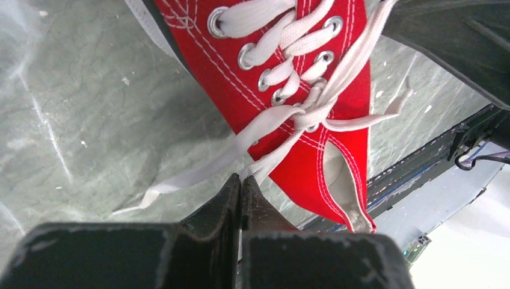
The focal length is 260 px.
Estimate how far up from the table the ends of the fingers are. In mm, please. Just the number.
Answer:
31
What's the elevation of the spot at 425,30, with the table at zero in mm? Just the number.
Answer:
55
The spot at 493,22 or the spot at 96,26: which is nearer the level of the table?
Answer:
spot at 96,26
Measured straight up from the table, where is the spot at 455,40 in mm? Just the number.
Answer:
65
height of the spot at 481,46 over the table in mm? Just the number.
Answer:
73
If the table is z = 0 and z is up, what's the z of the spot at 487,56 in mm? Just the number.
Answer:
75
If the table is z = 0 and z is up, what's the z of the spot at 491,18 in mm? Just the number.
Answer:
74
